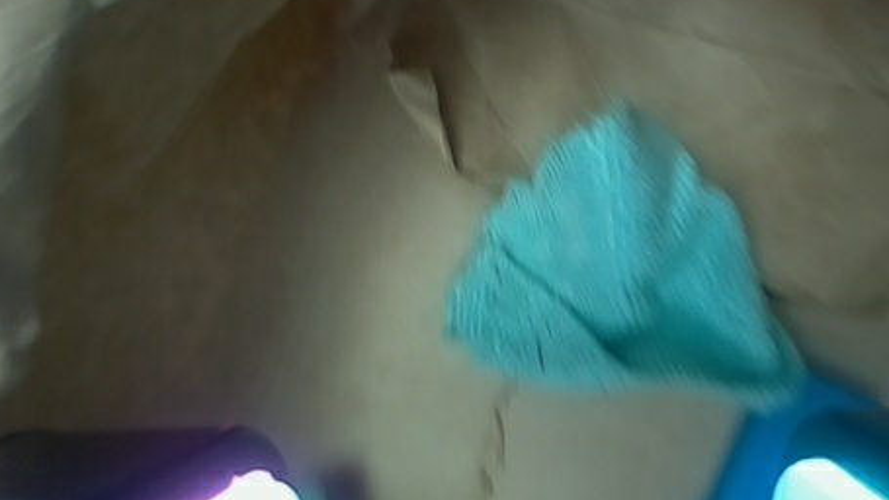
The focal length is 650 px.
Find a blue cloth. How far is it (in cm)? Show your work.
Location: (610, 280)
Opposite edges: (511, 186), (704, 388)
Apparent size = √((704 - 511)² + (388 - 186)²) = 279 px
Actual size ≈ 6.9 cm
Depth = focal length × actual size / apparent size = 650 × 6.9 / 279 = 16.1 cm
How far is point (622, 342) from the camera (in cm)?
15.6
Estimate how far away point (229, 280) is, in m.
0.18
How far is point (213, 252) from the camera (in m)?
0.17
